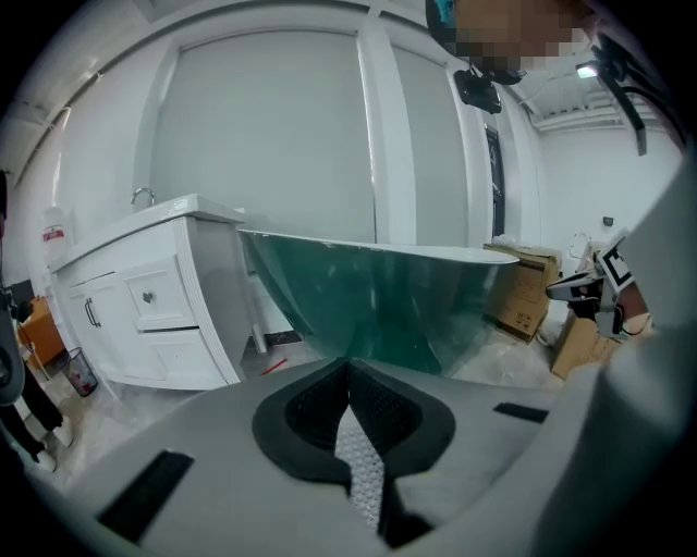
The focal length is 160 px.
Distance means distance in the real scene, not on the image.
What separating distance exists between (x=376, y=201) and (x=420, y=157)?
0.584 meters

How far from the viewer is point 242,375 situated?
1.650 feet

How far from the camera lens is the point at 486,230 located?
1.244 metres

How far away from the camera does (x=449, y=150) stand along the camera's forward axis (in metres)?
1.130

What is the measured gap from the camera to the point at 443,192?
121.7 cm

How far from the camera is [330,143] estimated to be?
35.53 inches

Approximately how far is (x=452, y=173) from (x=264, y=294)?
1798mm

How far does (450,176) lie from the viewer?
1199mm

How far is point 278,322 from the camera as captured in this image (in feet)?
3.075

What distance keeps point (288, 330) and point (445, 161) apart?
1.851 meters

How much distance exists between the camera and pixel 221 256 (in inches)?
22.34

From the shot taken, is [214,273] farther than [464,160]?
No

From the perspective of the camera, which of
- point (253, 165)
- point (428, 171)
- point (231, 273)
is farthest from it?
point (428, 171)

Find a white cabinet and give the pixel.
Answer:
(154, 306)

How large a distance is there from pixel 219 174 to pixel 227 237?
543 millimetres

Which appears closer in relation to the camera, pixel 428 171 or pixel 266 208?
pixel 266 208

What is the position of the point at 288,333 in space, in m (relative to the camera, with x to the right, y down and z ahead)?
(-0.373, 0.341, 0.968)

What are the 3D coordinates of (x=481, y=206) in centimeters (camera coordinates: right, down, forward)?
(125.6, -68.6, 122.0)
